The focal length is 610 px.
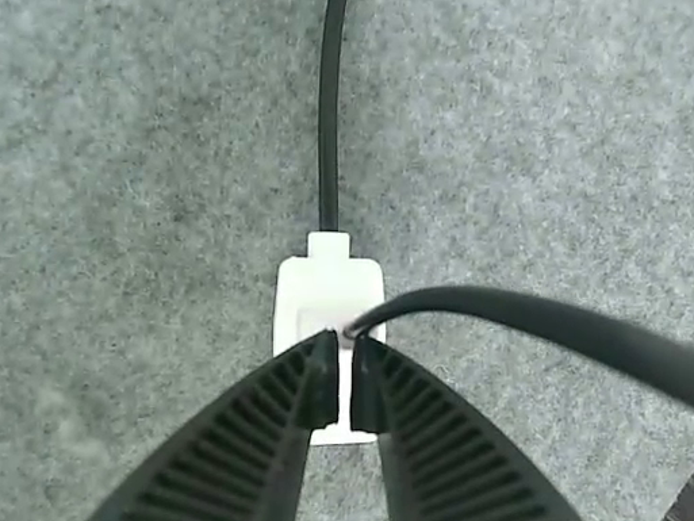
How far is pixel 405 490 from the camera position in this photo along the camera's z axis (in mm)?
90

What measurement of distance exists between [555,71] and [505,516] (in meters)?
0.15

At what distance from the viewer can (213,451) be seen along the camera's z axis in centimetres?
9.4

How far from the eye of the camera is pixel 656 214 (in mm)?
191

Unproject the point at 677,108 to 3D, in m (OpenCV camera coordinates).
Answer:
(0.106, -0.048, 0.192)

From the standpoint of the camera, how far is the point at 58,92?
168mm

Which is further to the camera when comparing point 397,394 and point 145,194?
point 145,194

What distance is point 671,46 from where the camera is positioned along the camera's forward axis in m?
0.19

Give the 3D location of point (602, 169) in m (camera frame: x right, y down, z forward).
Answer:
(0.080, -0.028, 0.189)

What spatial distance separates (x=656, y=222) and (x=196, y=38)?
0.15 metres

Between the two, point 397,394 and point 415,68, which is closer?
point 397,394

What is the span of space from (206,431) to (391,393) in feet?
0.11

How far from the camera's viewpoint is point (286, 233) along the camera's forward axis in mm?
176

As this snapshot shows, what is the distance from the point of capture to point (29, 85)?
0.17 meters

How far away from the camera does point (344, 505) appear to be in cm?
17.6

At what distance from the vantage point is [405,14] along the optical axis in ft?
0.59

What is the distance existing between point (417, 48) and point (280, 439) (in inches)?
4.99

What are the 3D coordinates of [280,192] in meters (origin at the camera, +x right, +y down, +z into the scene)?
(-0.019, -0.019, 0.176)

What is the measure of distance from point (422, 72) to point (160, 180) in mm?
82

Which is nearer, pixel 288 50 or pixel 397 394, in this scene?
pixel 397 394
